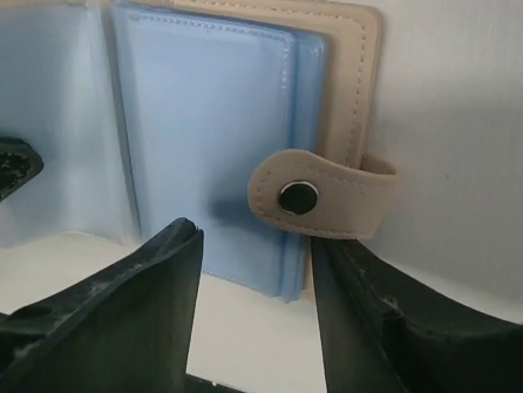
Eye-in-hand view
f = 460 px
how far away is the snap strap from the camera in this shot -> Maybe 0.118 metres.
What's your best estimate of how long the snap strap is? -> 0.038 metres end to end.
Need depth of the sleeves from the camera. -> The camera is 0.144 metres from the sleeves.
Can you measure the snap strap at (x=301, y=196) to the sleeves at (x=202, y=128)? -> About 0.043 metres, straight-line.
